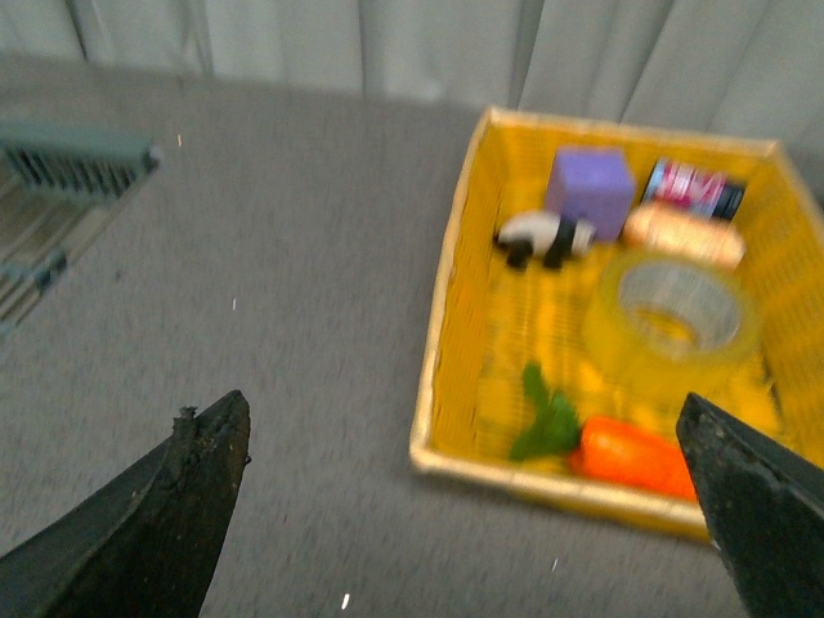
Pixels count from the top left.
Does the tape at (x=645, y=290) lie left or right of the jaws?
Answer: right
How far ahead of your fingertips is the tape at (x=645, y=290), counting only the way the gripper faces, in mm? Digits only.
Answer: 287
